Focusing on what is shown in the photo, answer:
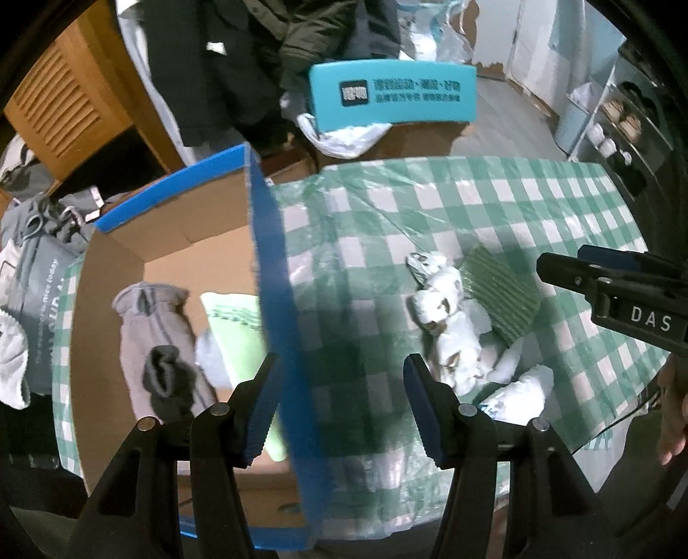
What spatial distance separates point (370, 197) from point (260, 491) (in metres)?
0.334

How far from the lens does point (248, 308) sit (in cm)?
24.7

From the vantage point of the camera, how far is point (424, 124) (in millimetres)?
455

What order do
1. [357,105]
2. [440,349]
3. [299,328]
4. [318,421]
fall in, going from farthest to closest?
[357,105] > [299,328] > [318,421] > [440,349]

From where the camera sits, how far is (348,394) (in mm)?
217

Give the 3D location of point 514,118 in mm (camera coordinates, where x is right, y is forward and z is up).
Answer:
(907, 943, 904)

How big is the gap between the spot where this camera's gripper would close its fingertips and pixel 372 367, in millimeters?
99

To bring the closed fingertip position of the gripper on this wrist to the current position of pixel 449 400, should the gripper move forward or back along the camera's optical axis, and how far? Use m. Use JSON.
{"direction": "back", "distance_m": 0.051}

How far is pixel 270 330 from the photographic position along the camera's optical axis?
0.476 feet

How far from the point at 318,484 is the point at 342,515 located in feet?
0.257

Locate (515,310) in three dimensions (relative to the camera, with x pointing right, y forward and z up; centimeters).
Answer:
(18.5, 23.8, -2.2)

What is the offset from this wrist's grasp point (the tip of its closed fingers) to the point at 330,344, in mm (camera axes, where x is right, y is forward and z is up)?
(-11, 107, -15)

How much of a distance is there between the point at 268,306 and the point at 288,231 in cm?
16.1

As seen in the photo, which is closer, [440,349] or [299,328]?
[440,349]

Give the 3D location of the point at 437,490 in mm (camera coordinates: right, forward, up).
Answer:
(85, 173, -179)

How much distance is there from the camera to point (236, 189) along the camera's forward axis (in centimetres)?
24.7

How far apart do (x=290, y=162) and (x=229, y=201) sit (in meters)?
0.450

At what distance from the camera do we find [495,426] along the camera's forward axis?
0.063 meters

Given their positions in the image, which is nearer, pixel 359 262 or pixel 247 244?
pixel 359 262

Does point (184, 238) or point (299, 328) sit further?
point (184, 238)

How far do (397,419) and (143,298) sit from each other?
269mm

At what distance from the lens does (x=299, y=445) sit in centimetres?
13.5

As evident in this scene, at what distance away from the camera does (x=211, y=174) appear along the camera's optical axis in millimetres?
218

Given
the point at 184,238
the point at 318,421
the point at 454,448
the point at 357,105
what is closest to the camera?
the point at 454,448

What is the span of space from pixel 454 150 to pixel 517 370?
902 millimetres

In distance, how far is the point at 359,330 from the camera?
9.20 inches

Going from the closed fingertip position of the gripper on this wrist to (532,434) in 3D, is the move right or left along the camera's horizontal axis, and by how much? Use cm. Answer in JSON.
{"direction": "right", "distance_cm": 6.0}
